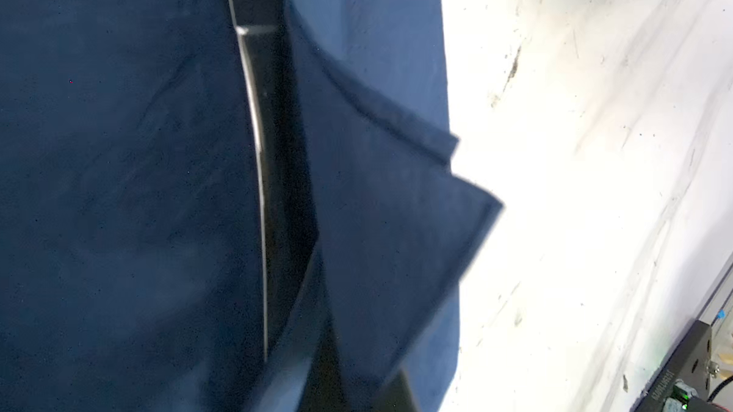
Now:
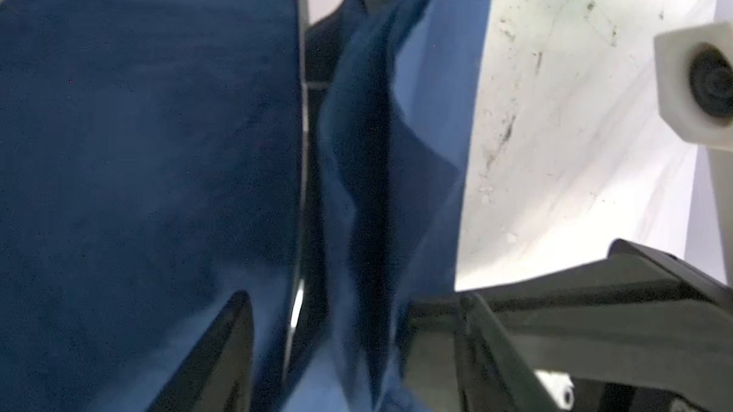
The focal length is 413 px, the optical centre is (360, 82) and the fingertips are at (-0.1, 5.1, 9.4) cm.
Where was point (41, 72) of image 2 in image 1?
out of view
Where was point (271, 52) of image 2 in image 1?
out of view
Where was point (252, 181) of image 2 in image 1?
[187, 149]
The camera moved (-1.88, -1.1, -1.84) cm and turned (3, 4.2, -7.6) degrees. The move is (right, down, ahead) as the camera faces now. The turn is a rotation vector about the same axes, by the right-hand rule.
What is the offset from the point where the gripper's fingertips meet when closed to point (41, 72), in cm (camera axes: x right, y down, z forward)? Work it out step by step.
In image 1: out of view, so can't triangulate
Depth by eye ≈ 7.7 cm
Right of the camera = (x − centre x) × depth ÷ focal length = (41 − 360) × 7.7 ÷ 413 = -5.9 cm
Down from the camera = (y − centre y) × depth ÷ focal length = (72 − 82) × 7.7 ÷ 413 = -0.2 cm
Offset = (right, down, depth) − fingertips = (-5.9, -0.2, 7.7) − (-0.1, 5.1, 9.4) = (-5.8, -5.3, -1.7) cm
Between the fingers? no
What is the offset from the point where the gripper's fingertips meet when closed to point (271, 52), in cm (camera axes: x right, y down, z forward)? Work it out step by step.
In image 1: out of view, so can't triangulate
Depth by eye ≈ 10.7 cm
Right of the camera = (x − centre x) × depth ÷ focal length = (271 − 360) × 10.7 ÷ 413 = -2.3 cm
Down from the camera = (y − centre y) × depth ÷ focal length = (52 − 82) × 10.7 ÷ 413 = -0.8 cm
Offset = (right, down, depth) − fingertips = (-2.3, -0.8, 10.7) − (-0.1, 5.1, 9.4) = (-2.2, -5.9, 1.3) cm
Between the fingers? no
